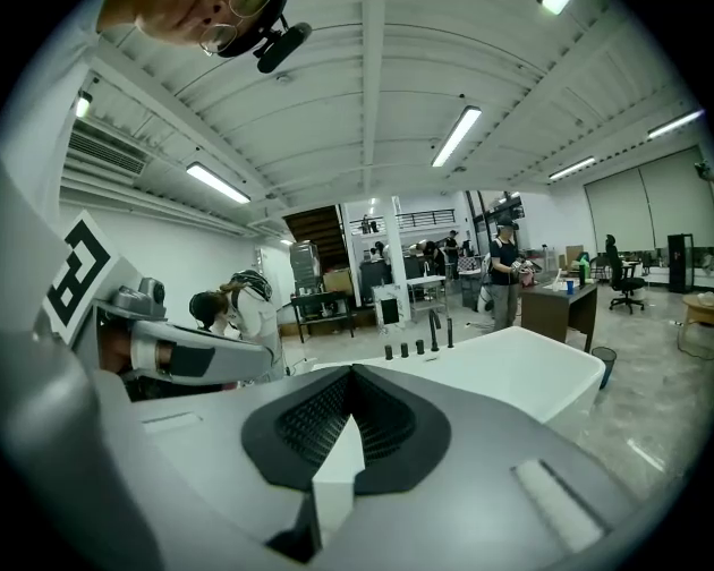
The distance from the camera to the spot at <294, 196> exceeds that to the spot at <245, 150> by 1.57 metres.
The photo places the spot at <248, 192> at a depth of 2.50 metres.
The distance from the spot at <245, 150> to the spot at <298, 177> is 1.05 metres.
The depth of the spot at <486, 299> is 1.98 metres.
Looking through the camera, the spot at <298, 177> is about 2.53 metres away.
